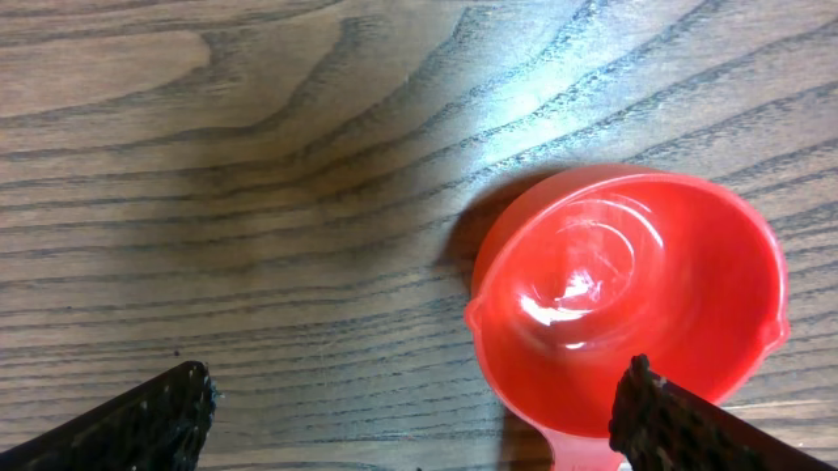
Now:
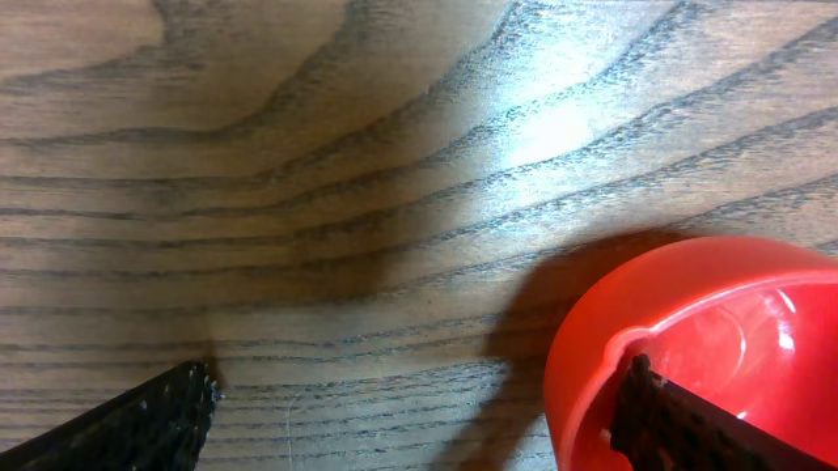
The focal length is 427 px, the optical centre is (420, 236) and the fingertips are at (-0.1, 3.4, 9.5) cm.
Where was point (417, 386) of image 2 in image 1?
[422, 316]
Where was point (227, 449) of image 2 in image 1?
[275, 381]
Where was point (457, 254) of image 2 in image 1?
[443, 205]
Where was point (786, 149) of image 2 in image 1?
[693, 99]
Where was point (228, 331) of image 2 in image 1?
[270, 282]
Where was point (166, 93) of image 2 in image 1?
[214, 101]
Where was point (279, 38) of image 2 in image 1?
[294, 52]
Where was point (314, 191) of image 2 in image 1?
[329, 165]
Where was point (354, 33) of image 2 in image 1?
[349, 42]
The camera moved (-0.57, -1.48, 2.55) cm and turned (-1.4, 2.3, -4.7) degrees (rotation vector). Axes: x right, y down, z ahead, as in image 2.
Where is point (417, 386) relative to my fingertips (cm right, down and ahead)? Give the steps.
Match in image 1: (422, 316)
Lens distortion: small
Without the rotation = (422, 316) rotated by (1.4, -2.3, 4.7) degrees = (399, 305)
Shift in y = 305 - 386 = -81 px
Pixels from centre = 305 - 236 = 69 px
Depth = (focal length * move down - pixels from centre * move ahead) / shift = (427 * (-1.48) - 69 * 2.55) / (-81) = (-631.96 - 175.95) / (-81) = -807.91 / (-81) = 10.0 cm
Right of the camera = (x - centre x) * depth / focal length = (417 - 420) * 10.0 / 427 = -0.1 cm
Down from the camera = (y - centre y) * depth / focal length = (386 - 236) * 10.0 / 427 = 3.5 cm
From the fingertips = (right, down, depth) - fingertips = (-0.1, 3.5, 10.0) - (-0.1, 3.4, 9.5) = (0.0, 0.1, 0.5) cm
Is that point where the fingertips would close? yes
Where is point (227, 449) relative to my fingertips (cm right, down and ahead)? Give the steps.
Match in image 1: (275, 381)
Lens distortion: small
Without the rotation = (275, 381) rotated by (1.4, -2.3, 4.7) degrees = (246, 358)
Shift in y = 358 - 449 = -91 px
Pixels from centre = 358 - 236 = 122 px
Depth = (focal length * move down - pixels from centre * move ahead) / shift = (427 * (-1.48) - 122 * 2.55) / (-91) = (-631.96 - 311.1) / (-91) = -943.06 / (-91) = 10.4 cm
Right of the camera = (x - centre x) * depth / focal length = (227 - 420) * 10.4 / 427 = -4.7 cm
Down from the camera = (y - centre y) * depth / focal length = (449 - 236) * 10.4 / 427 = 5.2 cm
From the fingertips = (right, down, depth) - fingertips = (-4.7, 5.2, 10.4) - (-0.1, 3.4, 9.5) = (-4.6, 1.8, 0.9) cm
Is that point where the fingertips would close? no
